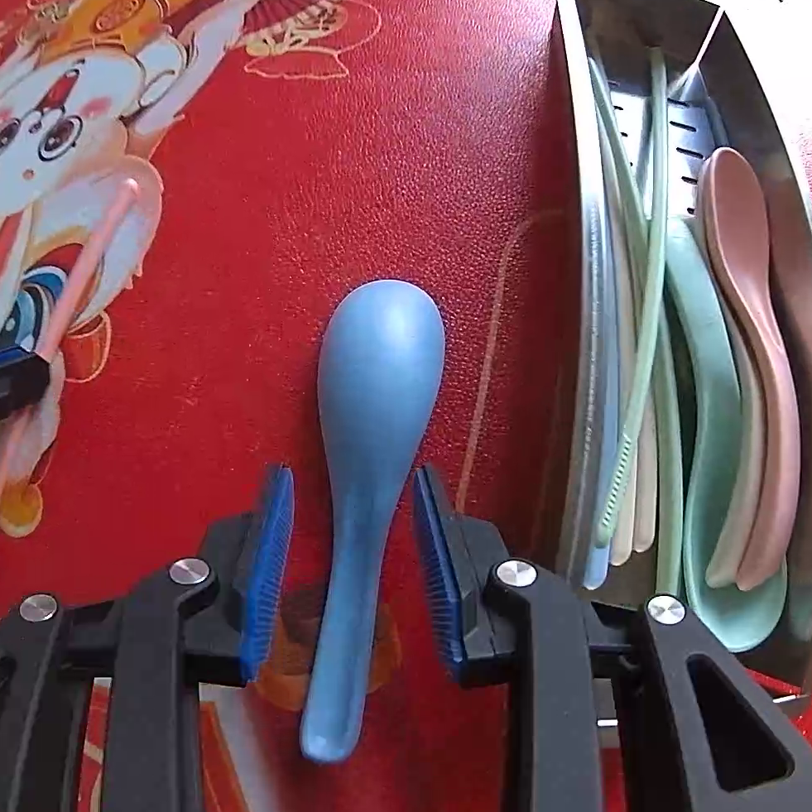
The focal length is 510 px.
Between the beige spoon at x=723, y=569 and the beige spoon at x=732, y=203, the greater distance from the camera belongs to the beige spoon at x=732, y=203.
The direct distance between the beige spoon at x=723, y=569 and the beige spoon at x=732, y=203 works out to 0.121 m.
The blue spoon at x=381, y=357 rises 0.022 m from the table.
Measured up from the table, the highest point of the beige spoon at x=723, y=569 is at 0.027 m.
